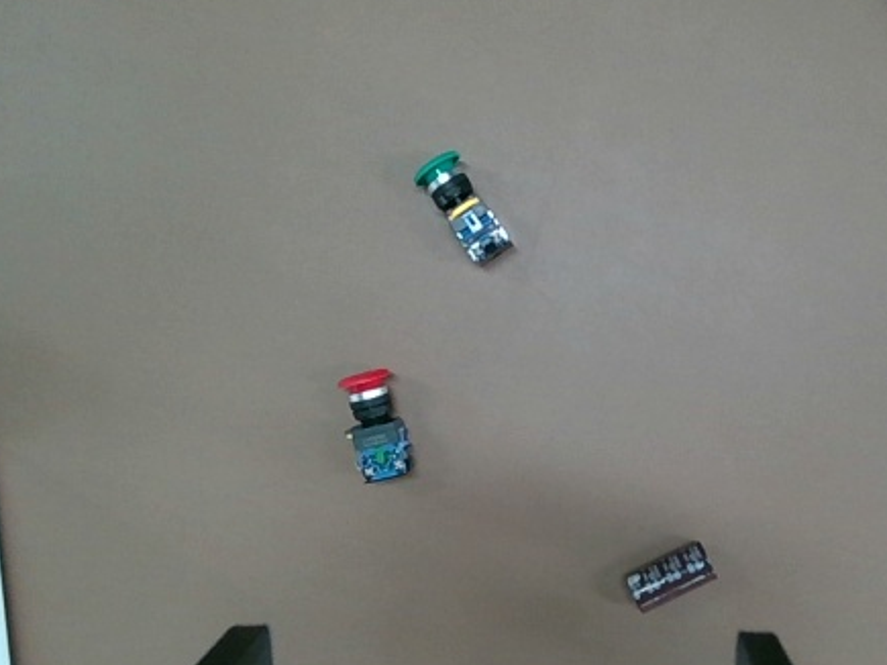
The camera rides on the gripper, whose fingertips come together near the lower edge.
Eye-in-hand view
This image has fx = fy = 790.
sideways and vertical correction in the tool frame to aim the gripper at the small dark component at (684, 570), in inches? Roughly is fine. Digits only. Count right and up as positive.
(4, -5)
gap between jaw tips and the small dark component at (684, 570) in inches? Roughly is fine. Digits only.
17
